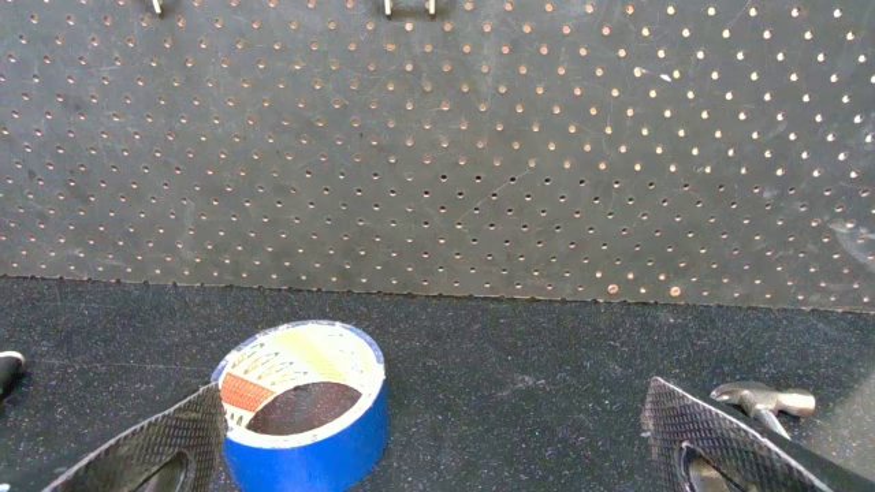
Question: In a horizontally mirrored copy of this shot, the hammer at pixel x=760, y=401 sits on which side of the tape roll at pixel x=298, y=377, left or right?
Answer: left

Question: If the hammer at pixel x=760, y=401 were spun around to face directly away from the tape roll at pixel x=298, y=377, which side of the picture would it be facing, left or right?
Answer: right

